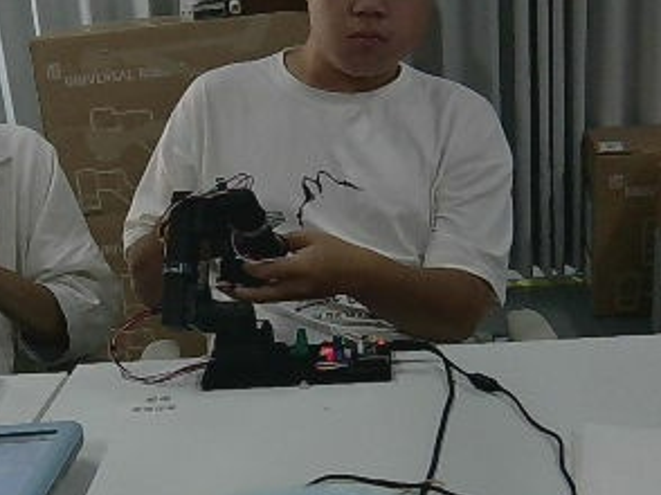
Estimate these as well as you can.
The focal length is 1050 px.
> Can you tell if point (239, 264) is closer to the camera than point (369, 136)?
Yes.
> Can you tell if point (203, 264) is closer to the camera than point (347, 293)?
Yes.
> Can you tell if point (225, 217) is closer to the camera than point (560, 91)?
Yes.
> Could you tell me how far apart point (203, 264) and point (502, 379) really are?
1 ft.
